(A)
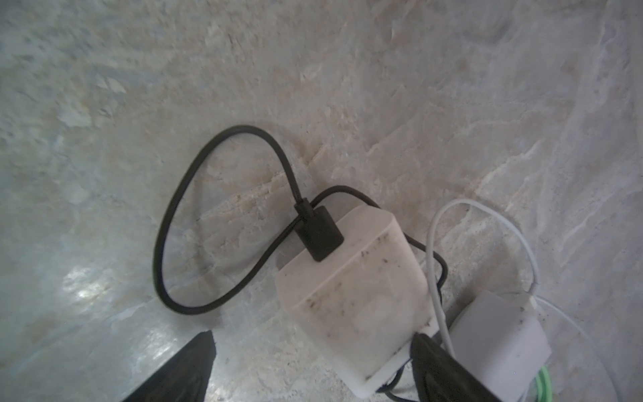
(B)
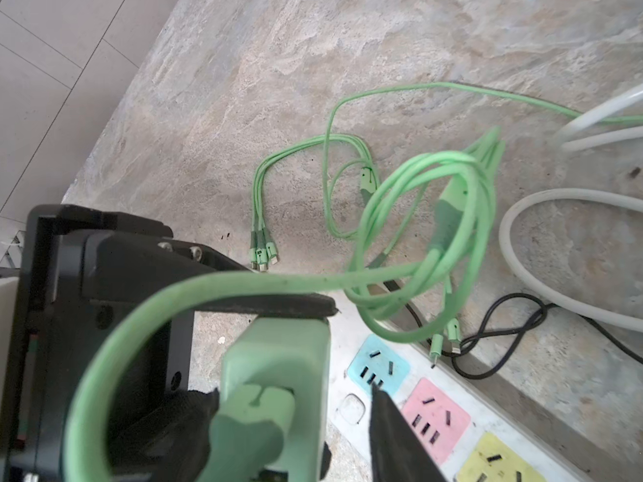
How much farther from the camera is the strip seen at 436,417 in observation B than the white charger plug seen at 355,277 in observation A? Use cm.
12.3 cm
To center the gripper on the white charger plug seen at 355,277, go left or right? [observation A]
Right
